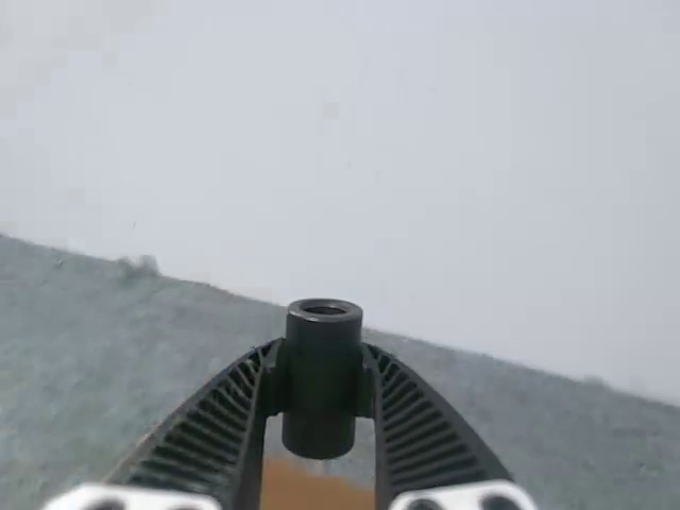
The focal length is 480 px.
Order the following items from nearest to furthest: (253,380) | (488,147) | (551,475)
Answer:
(253,380) → (551,475) → (488,147)

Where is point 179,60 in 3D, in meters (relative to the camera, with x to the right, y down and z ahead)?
(-0.118, -0.135, 0.331)

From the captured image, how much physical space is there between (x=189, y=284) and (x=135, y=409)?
142 mm

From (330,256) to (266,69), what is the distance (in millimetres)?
132

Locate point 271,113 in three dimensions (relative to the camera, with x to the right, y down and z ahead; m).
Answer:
(-0.053, -0.095, 0.320)

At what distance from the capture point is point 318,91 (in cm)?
30.3

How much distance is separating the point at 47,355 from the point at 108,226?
13.0 centimetres

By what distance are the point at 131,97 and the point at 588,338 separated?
1.172ft

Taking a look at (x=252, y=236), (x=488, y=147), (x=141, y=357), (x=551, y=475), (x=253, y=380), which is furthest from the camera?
(x=252, y=236)

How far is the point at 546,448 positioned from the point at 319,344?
207mm

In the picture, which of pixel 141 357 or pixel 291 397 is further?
pixel 141 357

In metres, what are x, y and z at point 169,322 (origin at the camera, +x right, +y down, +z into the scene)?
(-0.137, 0.051, 0.364)

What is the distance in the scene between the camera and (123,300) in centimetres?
39.3

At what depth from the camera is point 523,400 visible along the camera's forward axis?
297 mm

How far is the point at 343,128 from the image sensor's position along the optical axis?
12.03 inches

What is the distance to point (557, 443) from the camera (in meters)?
0.265

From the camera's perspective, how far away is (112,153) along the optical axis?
0.384 m

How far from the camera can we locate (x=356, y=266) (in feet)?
1.109

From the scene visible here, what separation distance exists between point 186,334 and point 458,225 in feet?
0.684

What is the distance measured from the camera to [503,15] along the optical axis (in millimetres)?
251

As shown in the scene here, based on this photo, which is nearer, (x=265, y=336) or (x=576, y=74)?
(x=576, y=74)

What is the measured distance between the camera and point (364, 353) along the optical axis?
119mm
